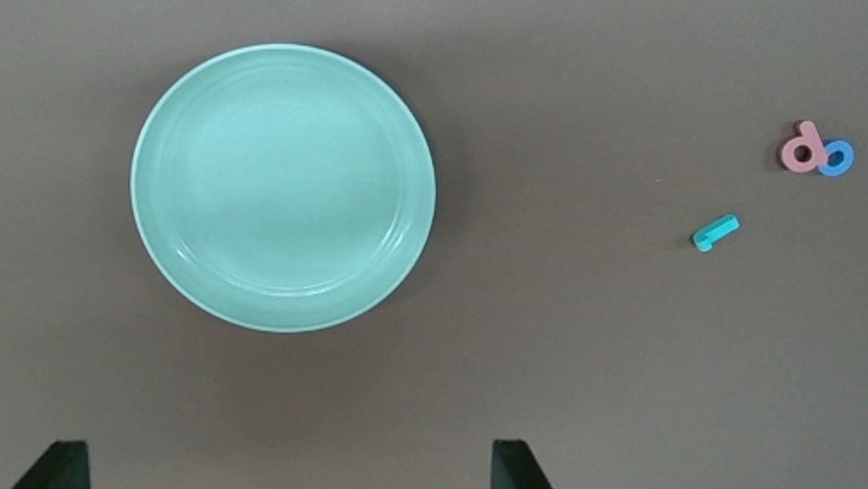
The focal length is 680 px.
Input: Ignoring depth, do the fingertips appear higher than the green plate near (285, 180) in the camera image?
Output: No.
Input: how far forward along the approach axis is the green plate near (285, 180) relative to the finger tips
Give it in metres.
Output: 0.300 metres.
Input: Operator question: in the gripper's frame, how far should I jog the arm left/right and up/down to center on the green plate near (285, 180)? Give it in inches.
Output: 0.9 inches to the left and 1.9 inches up.
